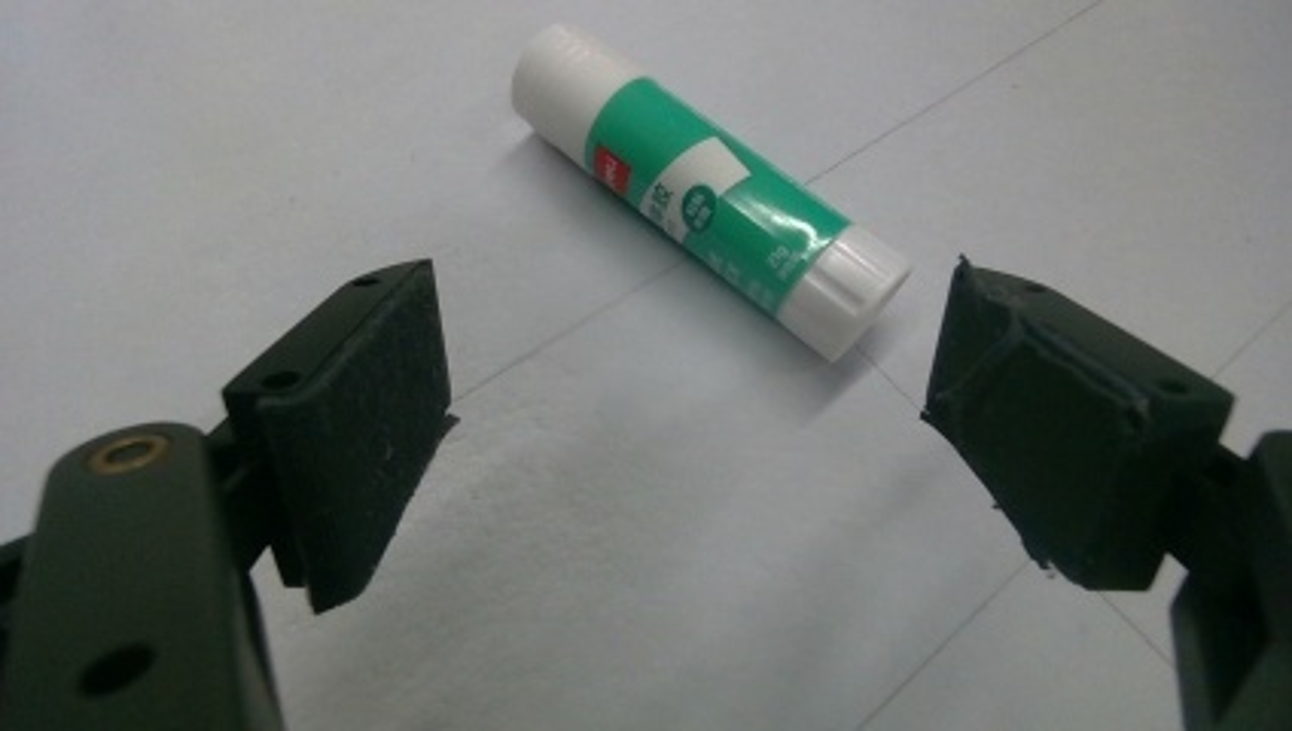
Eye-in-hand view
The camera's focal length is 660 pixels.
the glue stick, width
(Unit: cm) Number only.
2.3
